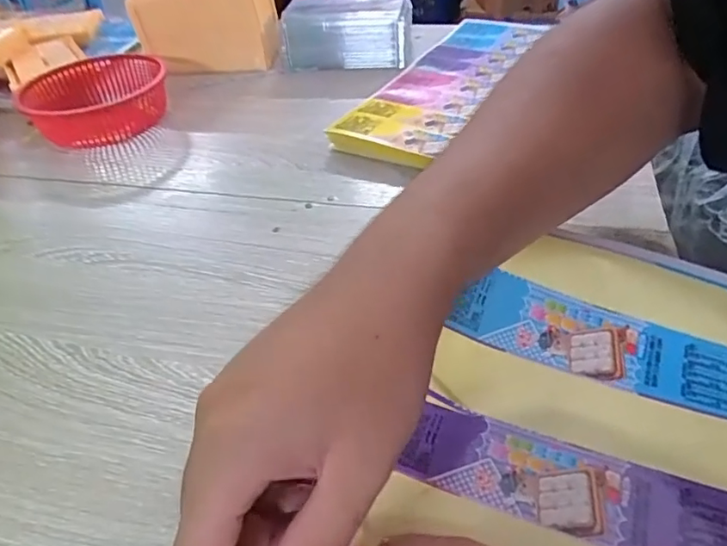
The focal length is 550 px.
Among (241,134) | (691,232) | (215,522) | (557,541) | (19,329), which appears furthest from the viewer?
(691,232)

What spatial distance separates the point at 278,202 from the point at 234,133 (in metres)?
0.135

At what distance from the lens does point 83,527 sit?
0.779ft

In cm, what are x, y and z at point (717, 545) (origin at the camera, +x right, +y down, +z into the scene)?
(13.6, 10.4, 21.5)

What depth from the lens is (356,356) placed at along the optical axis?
185mm

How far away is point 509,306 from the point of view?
292 mm

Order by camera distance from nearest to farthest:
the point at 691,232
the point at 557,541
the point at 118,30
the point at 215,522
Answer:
1. the point at 215,522
2. the point at 557,541
3. the point at 691,232
4. the point at 118,30

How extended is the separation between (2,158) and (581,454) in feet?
1.792

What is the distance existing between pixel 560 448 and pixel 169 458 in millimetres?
180

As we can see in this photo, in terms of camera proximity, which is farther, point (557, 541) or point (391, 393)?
point (557, 541)

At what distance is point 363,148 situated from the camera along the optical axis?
1.468 feet

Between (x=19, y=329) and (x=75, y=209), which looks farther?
(x=75, y=209)

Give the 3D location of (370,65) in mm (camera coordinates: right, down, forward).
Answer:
(7, -226, 597)

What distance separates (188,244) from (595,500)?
0.946 feet

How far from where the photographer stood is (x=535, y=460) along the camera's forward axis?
245 millimetres

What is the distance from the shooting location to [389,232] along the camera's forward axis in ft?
0.706

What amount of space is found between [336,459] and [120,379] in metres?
0.171

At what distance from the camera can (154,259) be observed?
37.4 centimetres

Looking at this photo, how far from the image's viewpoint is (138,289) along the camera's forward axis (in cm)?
35.1

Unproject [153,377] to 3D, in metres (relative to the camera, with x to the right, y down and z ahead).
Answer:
(-0.113, 0.056, 0.296)

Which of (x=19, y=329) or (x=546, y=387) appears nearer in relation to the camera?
(x=546, y=387)

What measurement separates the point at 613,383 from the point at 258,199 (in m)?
0.272

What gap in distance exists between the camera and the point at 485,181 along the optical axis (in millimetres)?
231
